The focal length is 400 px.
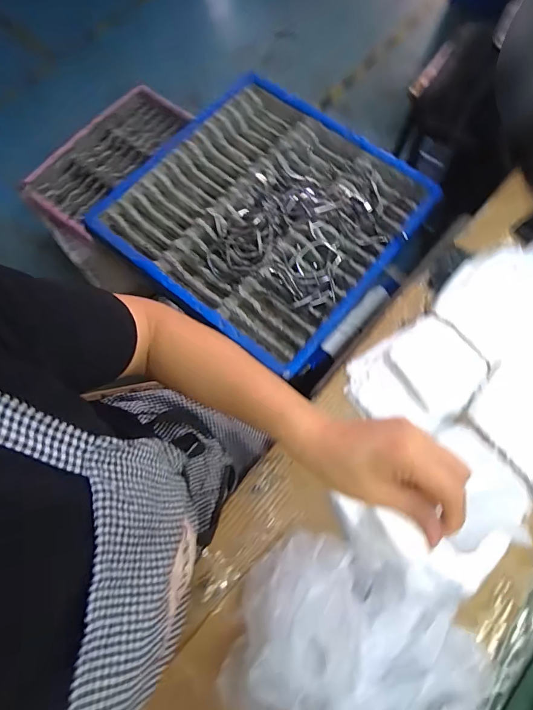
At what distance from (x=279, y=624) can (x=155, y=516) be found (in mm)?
131

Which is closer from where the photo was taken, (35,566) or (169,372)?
(35,566)

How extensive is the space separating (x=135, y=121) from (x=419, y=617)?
62.73 inches

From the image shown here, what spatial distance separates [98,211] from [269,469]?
2.294 feet

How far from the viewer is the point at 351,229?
836 millimetres

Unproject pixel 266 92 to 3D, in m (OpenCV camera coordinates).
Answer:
(0.001, -0.628, 0.958)

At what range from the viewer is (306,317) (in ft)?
2.631

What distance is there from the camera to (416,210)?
2.778 ft

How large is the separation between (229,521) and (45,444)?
302mm

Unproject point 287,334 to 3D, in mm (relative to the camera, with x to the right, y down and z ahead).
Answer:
(43, -41, 795)

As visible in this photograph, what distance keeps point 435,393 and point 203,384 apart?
294 millimetres

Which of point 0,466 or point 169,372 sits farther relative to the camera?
point 169,372

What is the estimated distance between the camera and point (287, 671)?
301 mm

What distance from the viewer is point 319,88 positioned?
81.28 inches

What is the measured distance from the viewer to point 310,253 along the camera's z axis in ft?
2.709

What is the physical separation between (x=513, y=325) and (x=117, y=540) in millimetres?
505

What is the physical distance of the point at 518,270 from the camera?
1.640 ft

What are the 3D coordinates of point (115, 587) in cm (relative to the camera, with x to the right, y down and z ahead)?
(-9.4, 14.6, 25.1)

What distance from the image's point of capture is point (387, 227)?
838 millimetres

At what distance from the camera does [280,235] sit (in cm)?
84.3

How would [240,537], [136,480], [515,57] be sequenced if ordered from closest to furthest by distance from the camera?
1. [136,480]
2. [240,537]
3. [515,57]

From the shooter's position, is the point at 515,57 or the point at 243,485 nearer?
the point at 243,485

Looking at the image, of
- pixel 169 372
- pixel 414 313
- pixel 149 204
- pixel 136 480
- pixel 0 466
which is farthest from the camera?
pixel 149 204
